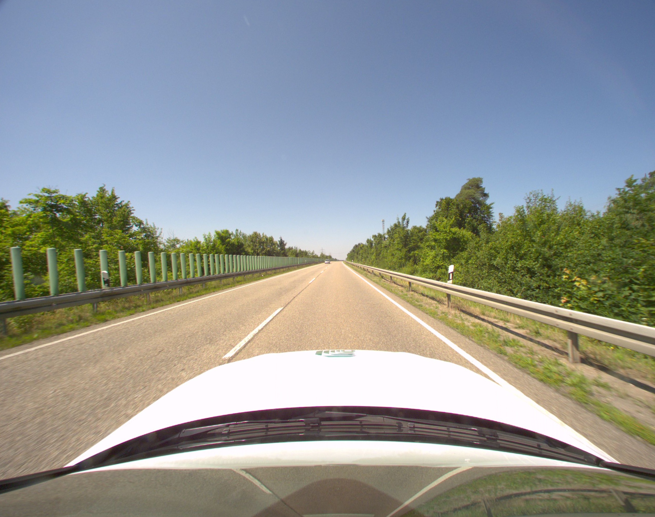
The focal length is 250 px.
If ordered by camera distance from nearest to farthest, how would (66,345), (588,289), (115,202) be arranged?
(66,345), (588,289), (115,202)

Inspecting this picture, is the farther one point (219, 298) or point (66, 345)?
point (219, 298)

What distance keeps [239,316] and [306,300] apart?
9.46 feet

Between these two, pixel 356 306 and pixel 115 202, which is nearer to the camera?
pixel 356 306

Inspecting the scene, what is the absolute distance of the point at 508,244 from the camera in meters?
9.70

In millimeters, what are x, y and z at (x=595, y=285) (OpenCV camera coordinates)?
(6989, 734, 6493)

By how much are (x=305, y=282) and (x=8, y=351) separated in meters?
12.8

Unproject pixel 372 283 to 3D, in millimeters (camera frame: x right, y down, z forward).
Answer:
(2537, 1612, 15398)

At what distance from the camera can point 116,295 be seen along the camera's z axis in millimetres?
7687

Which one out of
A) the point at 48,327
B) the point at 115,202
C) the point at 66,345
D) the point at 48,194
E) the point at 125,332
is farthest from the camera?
the point at 115,202

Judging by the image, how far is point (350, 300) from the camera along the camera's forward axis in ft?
29.6

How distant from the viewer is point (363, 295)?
33.7 feet

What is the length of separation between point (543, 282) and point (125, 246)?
22.9 metres

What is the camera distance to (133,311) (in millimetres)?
7353

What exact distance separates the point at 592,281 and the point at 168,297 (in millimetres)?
14254

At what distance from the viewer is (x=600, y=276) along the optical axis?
6.85 m

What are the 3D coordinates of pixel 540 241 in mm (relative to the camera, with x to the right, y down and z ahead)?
(7435, -543, 8756)

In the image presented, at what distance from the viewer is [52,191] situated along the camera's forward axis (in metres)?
11.5

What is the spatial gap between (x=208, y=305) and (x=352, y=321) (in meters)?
5.41

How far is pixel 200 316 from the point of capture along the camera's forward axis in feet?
22.0

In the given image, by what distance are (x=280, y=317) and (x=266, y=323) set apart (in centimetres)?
63

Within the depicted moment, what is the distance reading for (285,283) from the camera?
1582 centimetres

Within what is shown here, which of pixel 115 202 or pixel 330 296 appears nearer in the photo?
pixel 330 296
